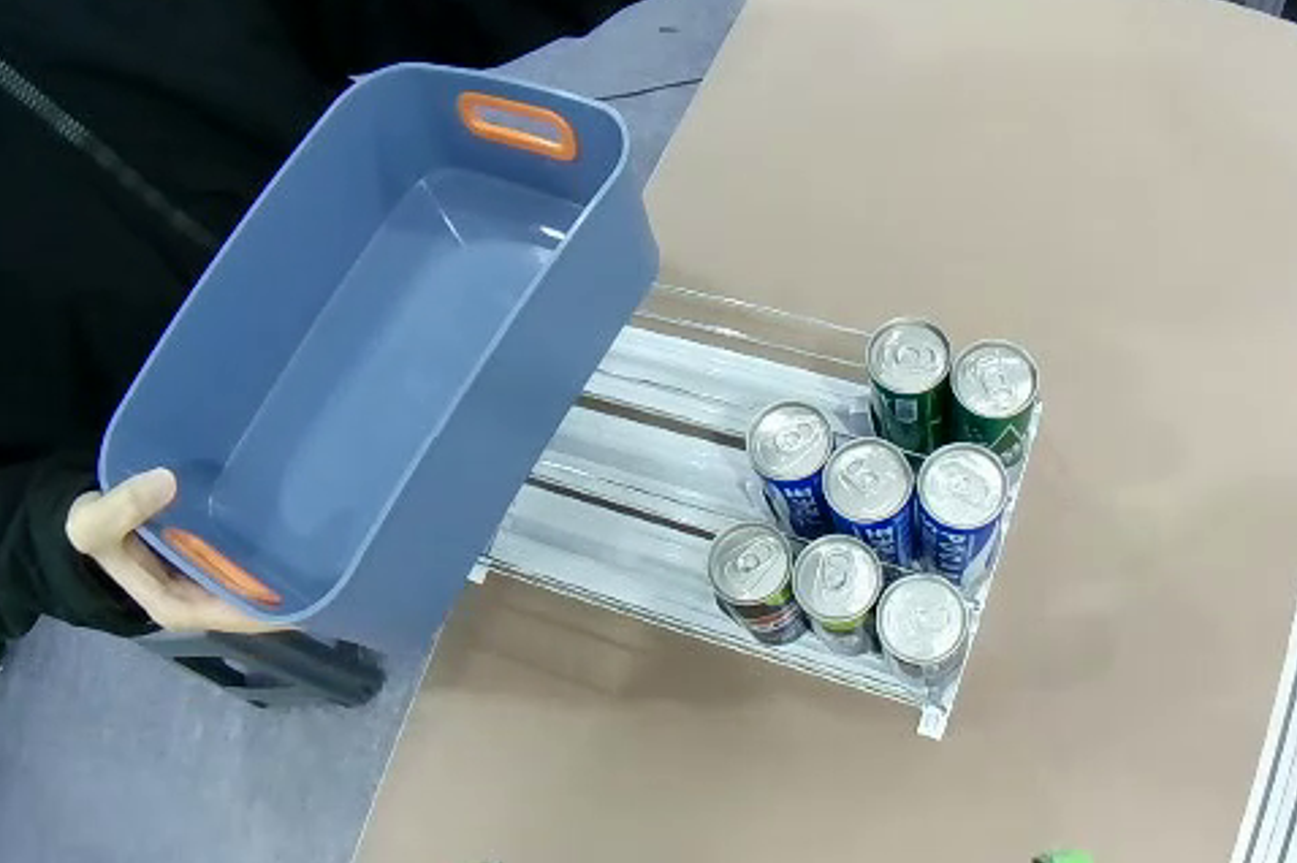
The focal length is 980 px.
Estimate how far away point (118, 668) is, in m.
1.78
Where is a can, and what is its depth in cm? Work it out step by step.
Position in the image: (752, 554)
Endpoints: (715, 593), (790, 579)
Apparent span = sqrt((790 - 715)^2 + (593 - 579)^2) = 76 px
Actual span ≈ 4.4 cm
Distance = focal length * actual span / apparent span = 980 * 4.4 / 76 = 56.7 cm
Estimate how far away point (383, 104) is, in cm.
50.8
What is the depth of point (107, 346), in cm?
53.2
